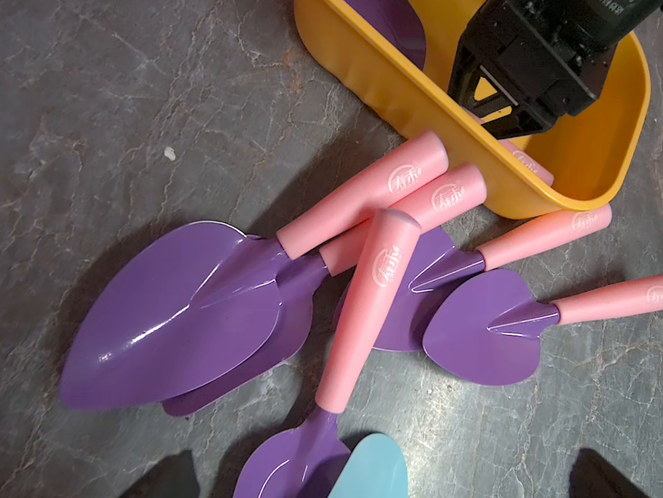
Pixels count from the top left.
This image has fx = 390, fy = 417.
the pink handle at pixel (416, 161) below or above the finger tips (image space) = Above.
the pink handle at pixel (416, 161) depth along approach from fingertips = 5.8 in.
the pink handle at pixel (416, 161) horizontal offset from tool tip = Right 0.8 in.
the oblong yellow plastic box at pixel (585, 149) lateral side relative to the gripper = Right.
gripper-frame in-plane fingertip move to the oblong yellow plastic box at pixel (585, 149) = Right 6.0 in, up 0.8 in.
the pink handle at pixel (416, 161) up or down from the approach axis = Up.
